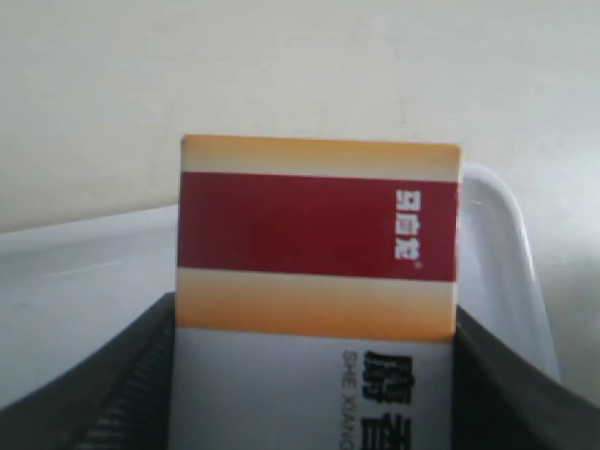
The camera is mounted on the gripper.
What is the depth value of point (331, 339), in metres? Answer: 0.099
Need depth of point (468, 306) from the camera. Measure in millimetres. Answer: 217
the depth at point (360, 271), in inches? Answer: 3.9
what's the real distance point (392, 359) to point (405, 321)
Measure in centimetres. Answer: 0.8
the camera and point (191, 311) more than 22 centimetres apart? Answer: No
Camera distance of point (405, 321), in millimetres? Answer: 99
